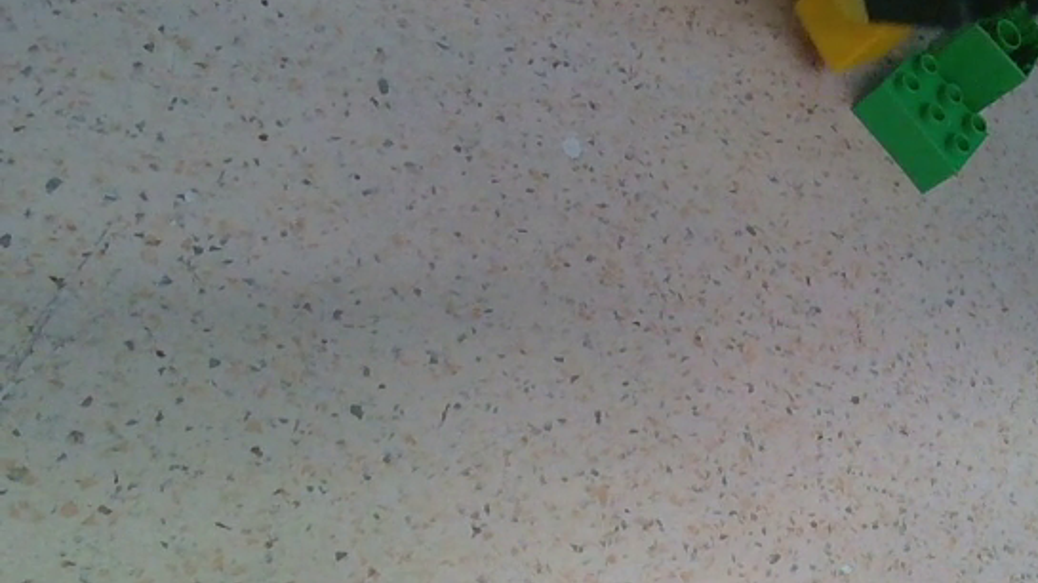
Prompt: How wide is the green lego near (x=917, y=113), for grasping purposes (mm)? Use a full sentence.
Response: For the green lego near (x=917, y=113), the width is 46 mm.

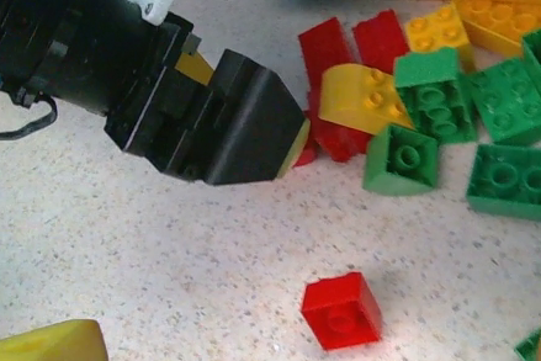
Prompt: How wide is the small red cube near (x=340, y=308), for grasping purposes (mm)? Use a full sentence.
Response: For the small red cube near (x=340, y=308), the width is 36 mm.

